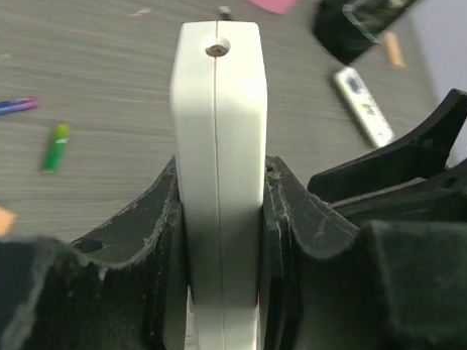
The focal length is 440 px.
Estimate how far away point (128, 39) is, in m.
0.46
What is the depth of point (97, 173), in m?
0.39
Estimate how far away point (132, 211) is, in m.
0.10
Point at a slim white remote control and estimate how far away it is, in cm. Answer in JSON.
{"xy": [353, 90], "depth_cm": 66.7}
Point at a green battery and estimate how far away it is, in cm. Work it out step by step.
Position in the image: (62, 130)
Opposite edges: (49, 172), (64, 124)
Size in the image = sqrt((64 - 49)**2 + (172 - 124)**2) = 50 px
Physical size ~ 4.3 cm
Depth = focal length * physical size / size in the image = 440 * 4.3 / 50 = 37.8 cm
